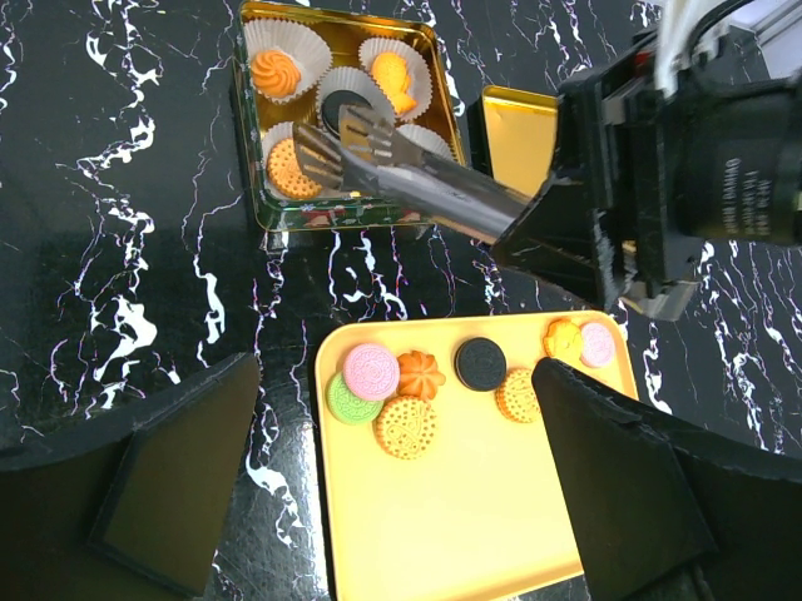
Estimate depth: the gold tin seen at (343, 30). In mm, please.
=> ~415 millimetres
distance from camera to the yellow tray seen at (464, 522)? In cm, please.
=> ~38.3 centimetres
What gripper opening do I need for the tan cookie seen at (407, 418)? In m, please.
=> ~0.046 metres
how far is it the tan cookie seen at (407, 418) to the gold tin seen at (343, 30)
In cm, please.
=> ~32.9 centimetres
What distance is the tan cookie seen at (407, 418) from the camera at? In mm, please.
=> ~373 millimetres
